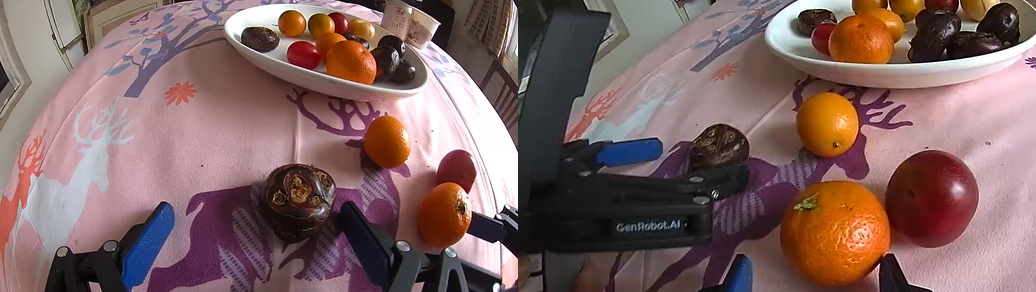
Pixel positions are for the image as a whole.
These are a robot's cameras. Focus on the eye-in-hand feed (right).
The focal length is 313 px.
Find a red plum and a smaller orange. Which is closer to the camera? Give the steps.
Red plum: pixel (932, 198), depth: about 11.2 cm
Smaller orange: pixel (827, 123), depth: about 16.6 cm
Comparison: 11.2 < 16.6
Closer: red plum
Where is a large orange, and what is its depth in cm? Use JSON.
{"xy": [834, 233], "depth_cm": 11.0}
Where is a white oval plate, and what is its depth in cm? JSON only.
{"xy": [895, 73], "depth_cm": 17.0}
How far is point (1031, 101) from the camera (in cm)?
17.4
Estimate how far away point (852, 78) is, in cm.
19.3
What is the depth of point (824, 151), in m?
0.173
